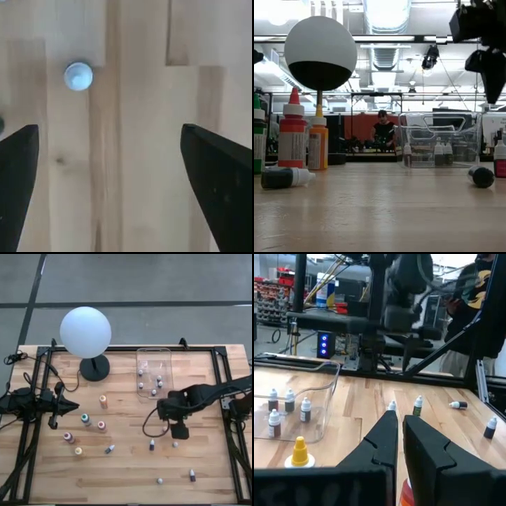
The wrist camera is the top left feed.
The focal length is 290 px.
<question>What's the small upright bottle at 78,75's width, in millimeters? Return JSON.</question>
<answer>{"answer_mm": 18}</answer>
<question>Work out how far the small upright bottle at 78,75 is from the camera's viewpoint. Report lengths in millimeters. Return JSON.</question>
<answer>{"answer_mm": 171}</answer>
